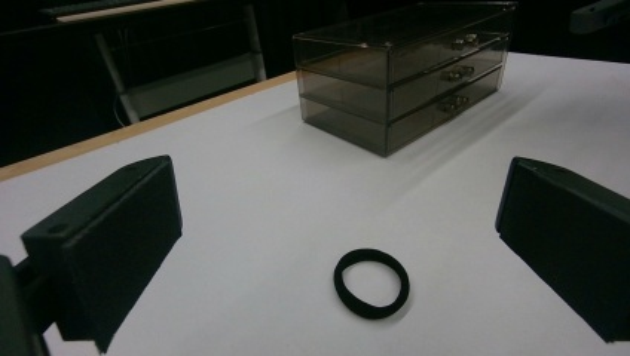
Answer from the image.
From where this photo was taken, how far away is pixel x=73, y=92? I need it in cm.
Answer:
145.6 cm
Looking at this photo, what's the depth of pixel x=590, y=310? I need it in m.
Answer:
0.071 m
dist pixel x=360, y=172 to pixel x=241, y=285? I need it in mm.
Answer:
150 mm
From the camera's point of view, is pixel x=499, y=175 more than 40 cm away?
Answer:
No
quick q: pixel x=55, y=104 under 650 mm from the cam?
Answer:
No
